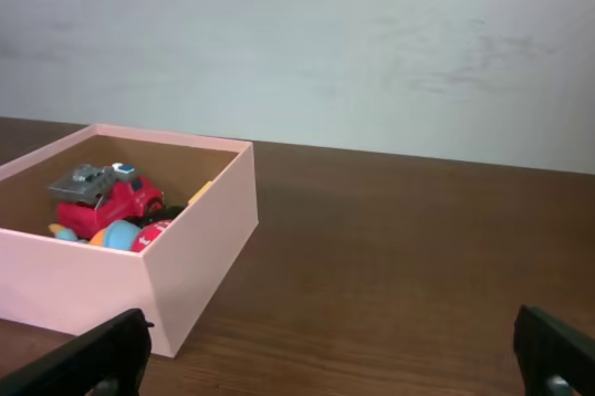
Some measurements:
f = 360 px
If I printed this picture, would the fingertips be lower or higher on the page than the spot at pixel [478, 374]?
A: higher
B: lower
A
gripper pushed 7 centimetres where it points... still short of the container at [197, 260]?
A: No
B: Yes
B
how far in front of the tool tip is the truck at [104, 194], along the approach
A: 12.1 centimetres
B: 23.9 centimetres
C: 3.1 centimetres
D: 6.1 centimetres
B
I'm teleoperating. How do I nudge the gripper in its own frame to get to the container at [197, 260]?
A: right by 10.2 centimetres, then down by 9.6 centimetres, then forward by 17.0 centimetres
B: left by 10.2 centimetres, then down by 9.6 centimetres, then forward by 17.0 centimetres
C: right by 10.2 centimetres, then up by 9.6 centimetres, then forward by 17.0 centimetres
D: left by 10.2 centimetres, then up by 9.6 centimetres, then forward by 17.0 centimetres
B
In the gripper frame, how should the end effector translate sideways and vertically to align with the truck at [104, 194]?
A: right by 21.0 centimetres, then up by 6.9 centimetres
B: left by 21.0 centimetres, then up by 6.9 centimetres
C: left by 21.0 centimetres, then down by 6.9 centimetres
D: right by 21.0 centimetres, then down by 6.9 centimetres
C
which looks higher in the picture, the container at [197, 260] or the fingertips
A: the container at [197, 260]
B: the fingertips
A
